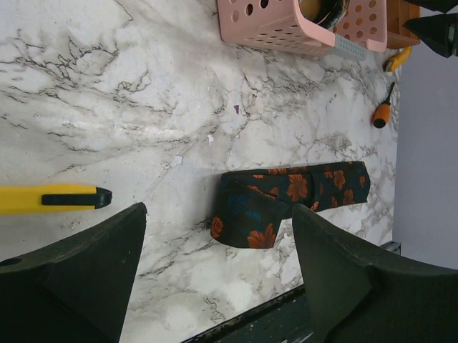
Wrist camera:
If the gripper and the yellow handle located at (18, 200) were listed in the camera's left-to-right order, would the yellow handle located at (18, 200) come last? Answer: no
If the yellow handle located at (18, 200) were pushed a little toward the right edge of the frame, would it get farther from the centre? Answer: no
